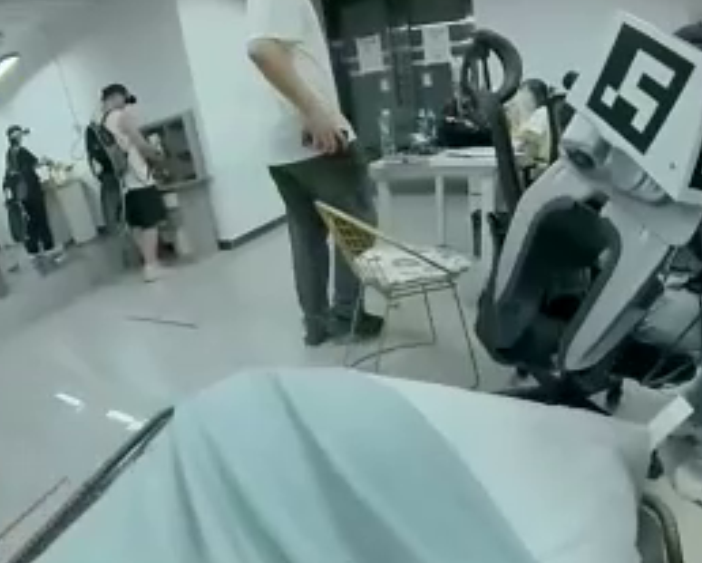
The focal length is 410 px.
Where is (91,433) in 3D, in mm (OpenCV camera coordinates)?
(-1126, 619, 1467)

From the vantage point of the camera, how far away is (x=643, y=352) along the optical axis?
93.5 centimetres

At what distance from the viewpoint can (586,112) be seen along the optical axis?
0.721 ft

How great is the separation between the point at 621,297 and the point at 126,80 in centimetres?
441.4

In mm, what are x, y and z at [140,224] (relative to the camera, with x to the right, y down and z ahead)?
(-1731, -538, 3216)

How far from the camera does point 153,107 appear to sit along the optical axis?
352.9 centimetres

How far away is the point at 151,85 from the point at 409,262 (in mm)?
3278

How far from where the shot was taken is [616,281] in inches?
8.69

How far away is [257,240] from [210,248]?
0.451m

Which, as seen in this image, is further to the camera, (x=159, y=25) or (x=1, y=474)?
(x=159, y=25)

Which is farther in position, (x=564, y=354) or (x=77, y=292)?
(x=77, y=292)

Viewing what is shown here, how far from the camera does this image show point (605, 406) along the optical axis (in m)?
1.367

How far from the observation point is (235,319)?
2.368 meters

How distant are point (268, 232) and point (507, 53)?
11.608 ft

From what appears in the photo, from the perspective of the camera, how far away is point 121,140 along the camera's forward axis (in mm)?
2961

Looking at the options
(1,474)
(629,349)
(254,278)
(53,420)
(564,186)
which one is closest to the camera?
(564,186)

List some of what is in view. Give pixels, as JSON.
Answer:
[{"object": "pillowcase", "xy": [363, 480]}]

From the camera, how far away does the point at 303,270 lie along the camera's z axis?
1859 mm
